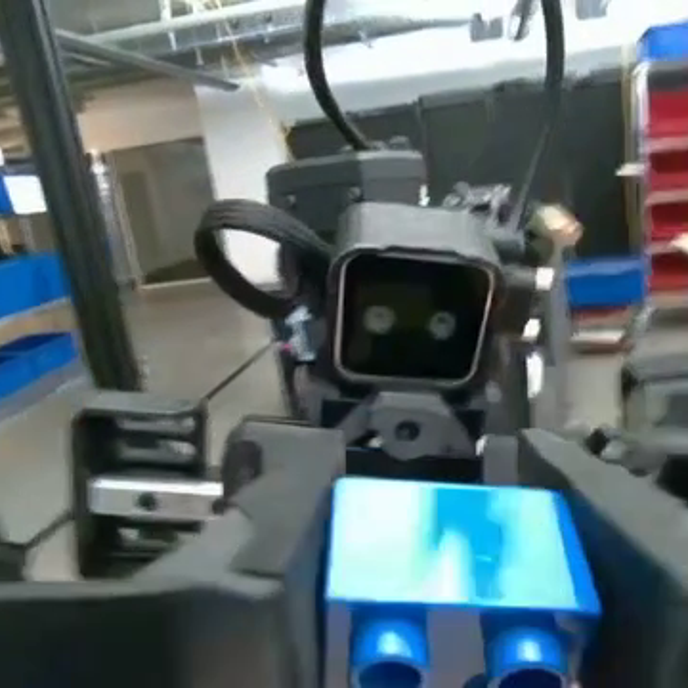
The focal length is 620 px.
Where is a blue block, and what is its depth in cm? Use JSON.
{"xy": [459, 580], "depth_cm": 7.4}
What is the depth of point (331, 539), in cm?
7.9
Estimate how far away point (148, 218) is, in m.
5.221
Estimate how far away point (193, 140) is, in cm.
507.2
